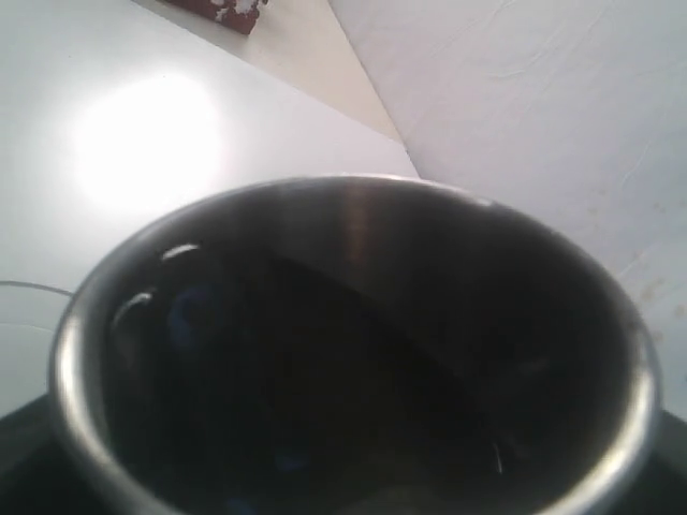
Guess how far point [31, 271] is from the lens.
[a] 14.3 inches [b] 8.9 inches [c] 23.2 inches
a
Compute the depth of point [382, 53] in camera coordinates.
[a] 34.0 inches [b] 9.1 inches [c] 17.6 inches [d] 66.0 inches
d
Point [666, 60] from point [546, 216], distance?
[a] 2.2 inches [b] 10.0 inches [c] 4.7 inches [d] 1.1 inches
b
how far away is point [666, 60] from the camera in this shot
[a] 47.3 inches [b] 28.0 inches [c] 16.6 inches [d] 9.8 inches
b
